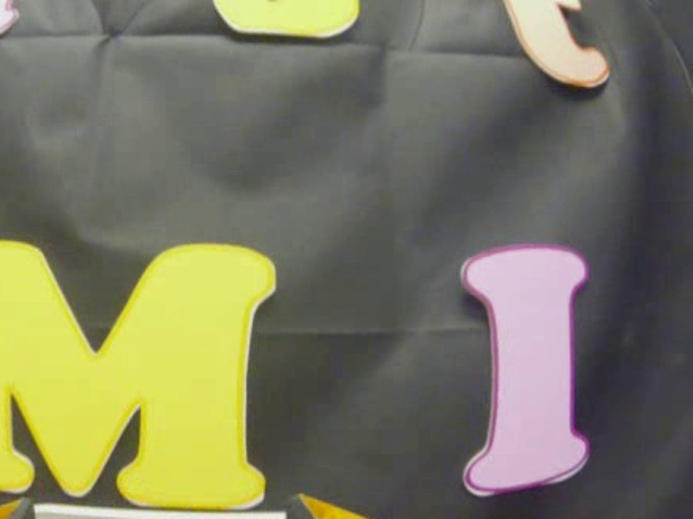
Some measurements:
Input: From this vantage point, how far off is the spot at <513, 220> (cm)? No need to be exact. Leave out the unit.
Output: 56
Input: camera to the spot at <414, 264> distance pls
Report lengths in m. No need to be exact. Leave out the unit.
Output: 0.53
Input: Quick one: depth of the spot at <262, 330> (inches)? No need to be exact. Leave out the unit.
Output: 19
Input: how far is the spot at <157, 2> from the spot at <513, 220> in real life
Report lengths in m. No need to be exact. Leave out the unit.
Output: 0.53
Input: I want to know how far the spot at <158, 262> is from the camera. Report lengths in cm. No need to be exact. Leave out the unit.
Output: 46
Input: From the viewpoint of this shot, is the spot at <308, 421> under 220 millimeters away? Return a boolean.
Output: false
